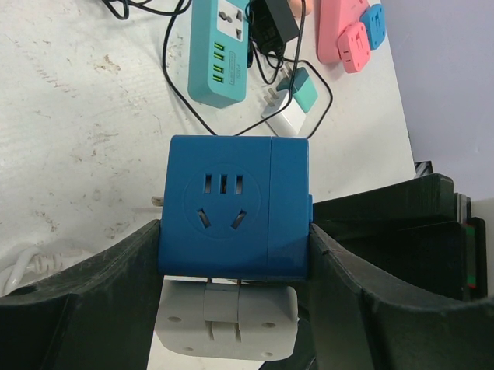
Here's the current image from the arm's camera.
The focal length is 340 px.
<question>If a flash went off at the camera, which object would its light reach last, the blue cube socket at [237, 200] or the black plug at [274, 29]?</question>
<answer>the black plug</answer>
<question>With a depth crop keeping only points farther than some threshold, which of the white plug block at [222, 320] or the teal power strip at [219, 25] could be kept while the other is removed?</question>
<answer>the teal power strip</answer>
